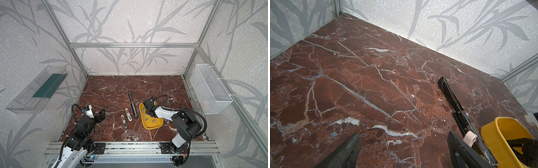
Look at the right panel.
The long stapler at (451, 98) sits 12 in from the gripper's fingertips.
